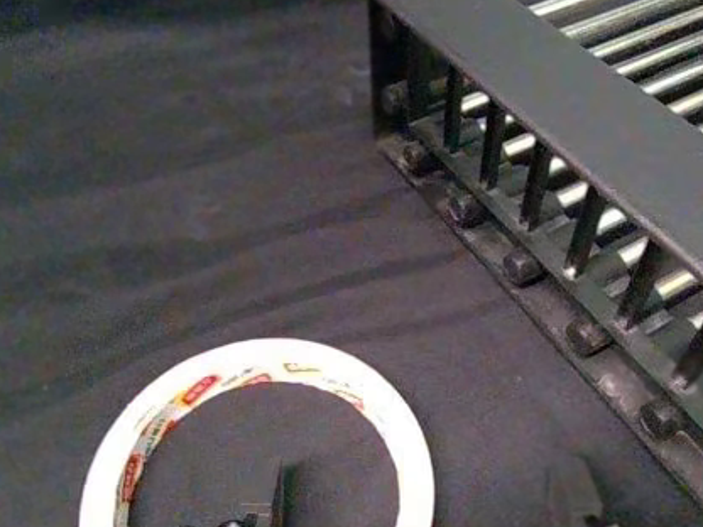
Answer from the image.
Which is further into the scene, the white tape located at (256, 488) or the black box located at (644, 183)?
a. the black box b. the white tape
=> b
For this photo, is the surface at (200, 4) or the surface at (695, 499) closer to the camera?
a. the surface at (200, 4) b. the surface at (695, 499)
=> b
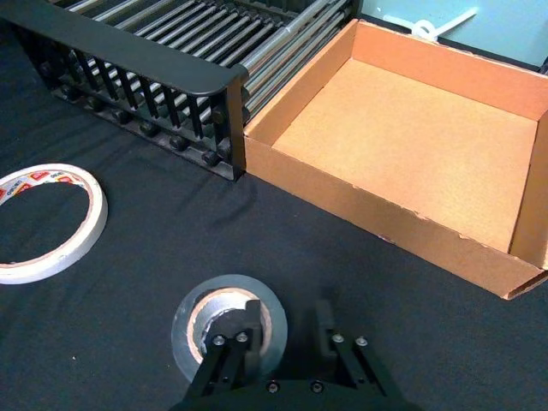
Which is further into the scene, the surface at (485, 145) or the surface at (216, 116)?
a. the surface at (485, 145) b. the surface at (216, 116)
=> a
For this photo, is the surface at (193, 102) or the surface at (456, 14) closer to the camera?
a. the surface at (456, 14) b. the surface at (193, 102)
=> b
